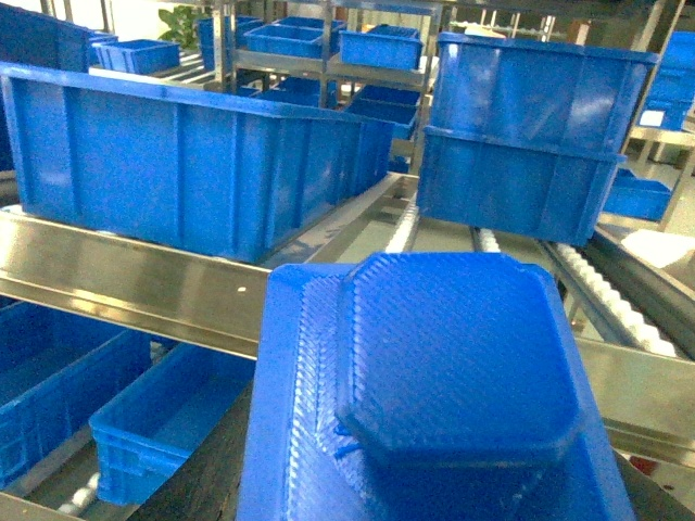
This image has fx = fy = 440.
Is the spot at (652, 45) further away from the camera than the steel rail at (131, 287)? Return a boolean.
true

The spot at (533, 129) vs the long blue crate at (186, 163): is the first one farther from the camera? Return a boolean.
true

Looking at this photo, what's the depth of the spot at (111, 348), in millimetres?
954 millimetres

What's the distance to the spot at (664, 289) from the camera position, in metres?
0.579 metres

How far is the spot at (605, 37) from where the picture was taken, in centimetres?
99.9 centimetres

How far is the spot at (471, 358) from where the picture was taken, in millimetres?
64 millimetres

